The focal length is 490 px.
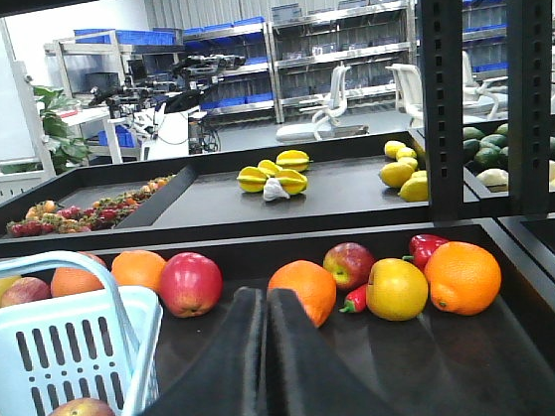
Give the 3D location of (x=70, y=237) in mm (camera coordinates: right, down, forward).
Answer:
(-413, 60, 988)

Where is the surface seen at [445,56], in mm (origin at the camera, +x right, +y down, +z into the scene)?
(249, -225, 731)

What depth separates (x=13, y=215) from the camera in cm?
136.3

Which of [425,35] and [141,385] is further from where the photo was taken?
[425,35]

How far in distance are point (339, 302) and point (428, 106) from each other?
33.0cm

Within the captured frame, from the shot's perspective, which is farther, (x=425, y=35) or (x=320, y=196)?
(x=320, y=196)

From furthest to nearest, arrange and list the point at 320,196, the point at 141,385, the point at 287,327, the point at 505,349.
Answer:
the point at 320,196 → the point at 505,349 → the point at 141,385 → the point at 287,327

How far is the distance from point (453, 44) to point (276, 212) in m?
0.570

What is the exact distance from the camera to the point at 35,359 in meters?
0.506

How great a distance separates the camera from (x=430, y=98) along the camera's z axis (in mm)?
756

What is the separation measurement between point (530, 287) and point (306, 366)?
1.919 feet

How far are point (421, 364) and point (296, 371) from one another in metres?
0.543

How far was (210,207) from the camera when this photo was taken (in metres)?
1.291

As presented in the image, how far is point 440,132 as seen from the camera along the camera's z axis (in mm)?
767

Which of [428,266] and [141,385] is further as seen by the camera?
[428,266]

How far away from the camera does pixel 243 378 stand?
3.06 inches

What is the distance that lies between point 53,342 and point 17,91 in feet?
4.493

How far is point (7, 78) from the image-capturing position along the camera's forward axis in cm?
162.5

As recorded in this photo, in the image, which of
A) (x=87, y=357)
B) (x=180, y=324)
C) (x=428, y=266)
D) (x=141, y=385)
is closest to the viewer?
(x=141, y=385)

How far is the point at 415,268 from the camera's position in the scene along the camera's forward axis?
0.658 metres

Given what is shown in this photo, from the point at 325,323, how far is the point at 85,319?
32.4 centimetres

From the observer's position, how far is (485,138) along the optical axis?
4.410ft

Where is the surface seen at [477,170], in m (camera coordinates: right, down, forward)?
(0.507, -0.095, 1.248)
